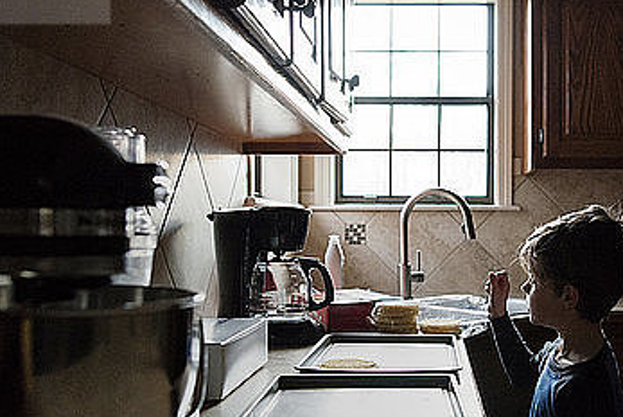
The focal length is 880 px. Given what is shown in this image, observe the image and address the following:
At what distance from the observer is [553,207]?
3717 mm

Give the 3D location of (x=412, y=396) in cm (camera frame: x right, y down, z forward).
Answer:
(16, 30, 138)

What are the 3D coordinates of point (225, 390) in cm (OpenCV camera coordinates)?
(-13, 28, 136)

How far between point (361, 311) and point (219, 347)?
99 cm

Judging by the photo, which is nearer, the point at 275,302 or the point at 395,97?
the point at 275,302

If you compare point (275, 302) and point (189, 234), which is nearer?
point (189, 234)

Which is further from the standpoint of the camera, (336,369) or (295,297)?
(295,297)

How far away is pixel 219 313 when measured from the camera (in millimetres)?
2003

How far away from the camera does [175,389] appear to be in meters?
0.64

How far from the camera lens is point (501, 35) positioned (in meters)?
3.81

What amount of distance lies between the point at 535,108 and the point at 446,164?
652mm

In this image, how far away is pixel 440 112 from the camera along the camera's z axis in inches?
156

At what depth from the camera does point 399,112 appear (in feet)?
13.0

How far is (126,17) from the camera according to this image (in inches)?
37.6

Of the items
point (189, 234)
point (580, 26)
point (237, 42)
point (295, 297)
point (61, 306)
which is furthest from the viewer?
point (580, 26)

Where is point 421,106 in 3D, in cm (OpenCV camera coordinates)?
(50, -46, 397)

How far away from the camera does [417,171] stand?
3.97 metres

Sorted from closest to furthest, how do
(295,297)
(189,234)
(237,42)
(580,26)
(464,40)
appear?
(237,42)
(189,234)
(295,297)
(580,26)
(464,40)

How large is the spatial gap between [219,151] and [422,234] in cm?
172

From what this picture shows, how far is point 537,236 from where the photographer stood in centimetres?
202

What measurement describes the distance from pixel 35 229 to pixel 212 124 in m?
1.53

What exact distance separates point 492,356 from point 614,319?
2.01 feet

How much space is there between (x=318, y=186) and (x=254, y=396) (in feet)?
8.35
